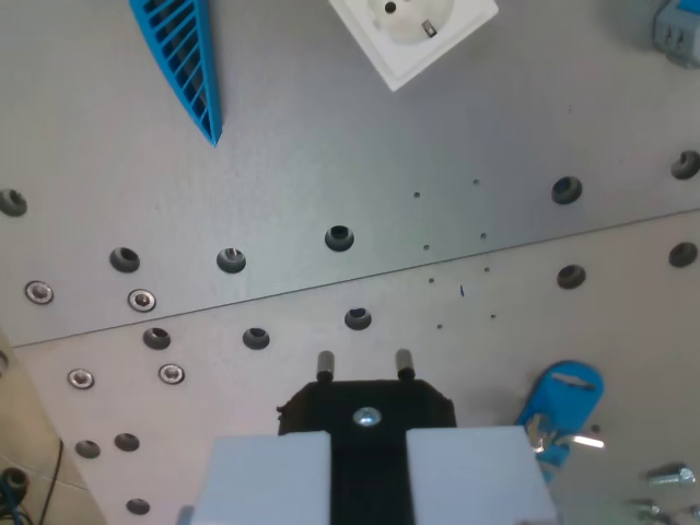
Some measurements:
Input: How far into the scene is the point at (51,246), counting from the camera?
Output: roughly 0.411 m
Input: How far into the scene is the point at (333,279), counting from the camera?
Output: roughly 0.428 m
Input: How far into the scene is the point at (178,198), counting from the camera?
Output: roughly 0.398 m
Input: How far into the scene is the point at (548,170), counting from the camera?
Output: roughly 0.400 m
